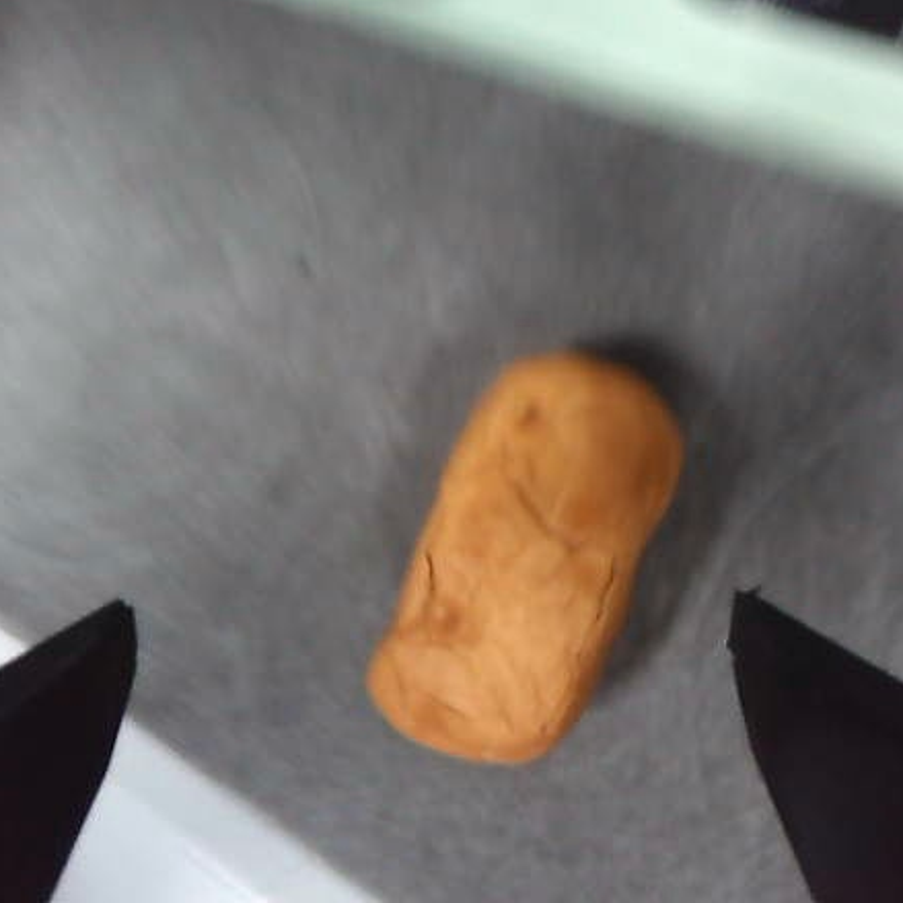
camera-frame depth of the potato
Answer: Around 18.5 cm
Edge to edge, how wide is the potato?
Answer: Around 4.4 cm
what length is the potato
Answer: Around 9.1 cm
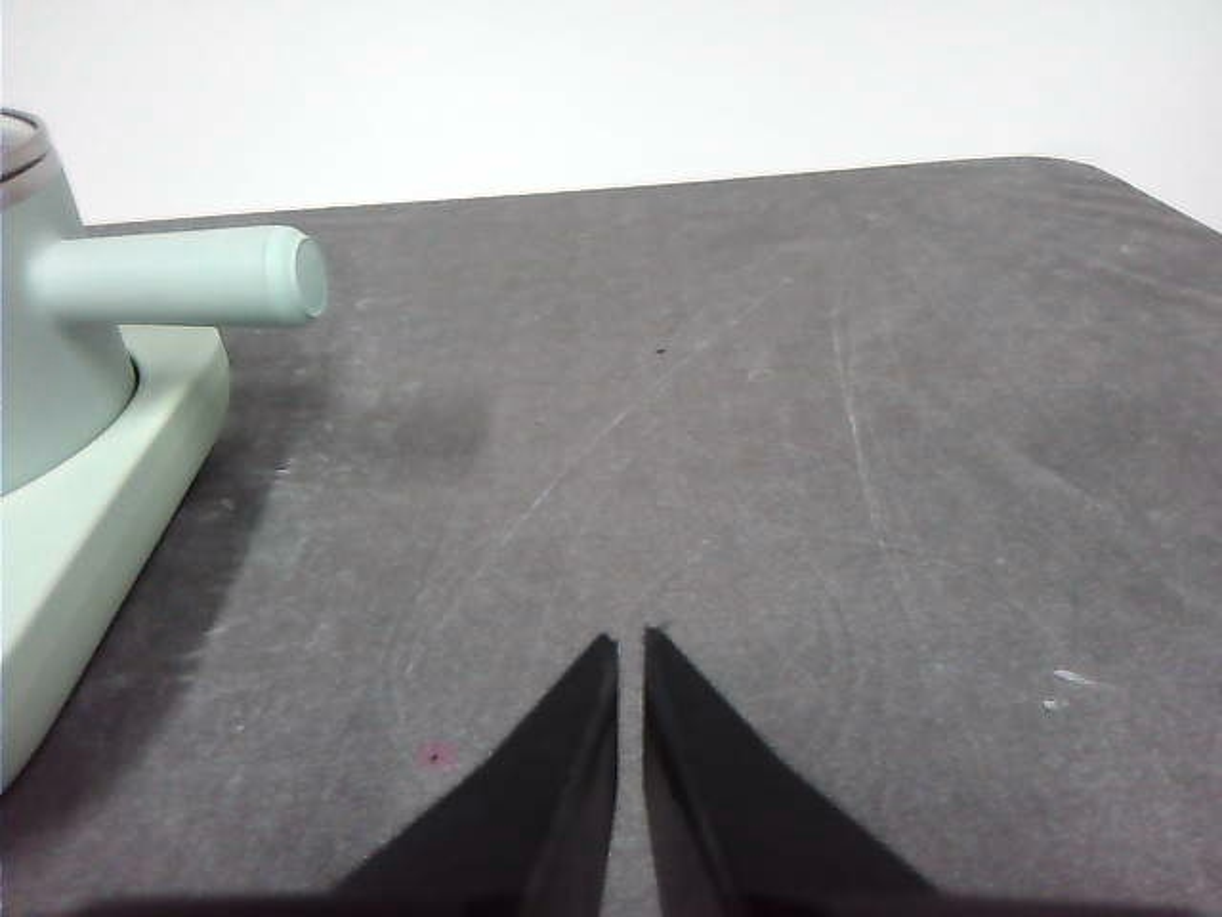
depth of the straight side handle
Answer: Around 26.2 cm
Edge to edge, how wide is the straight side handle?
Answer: Around 2.8 cm
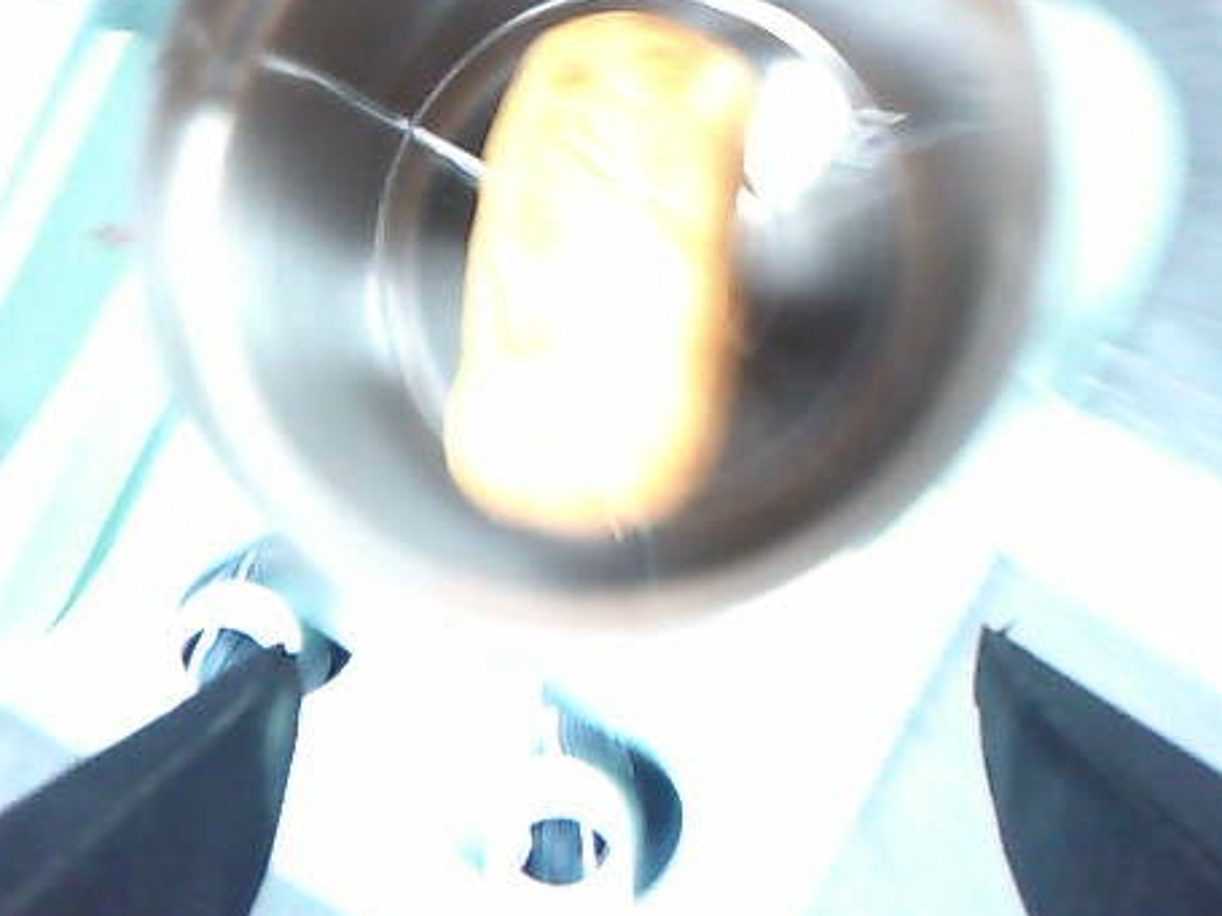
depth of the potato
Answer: Around 20.1 cm
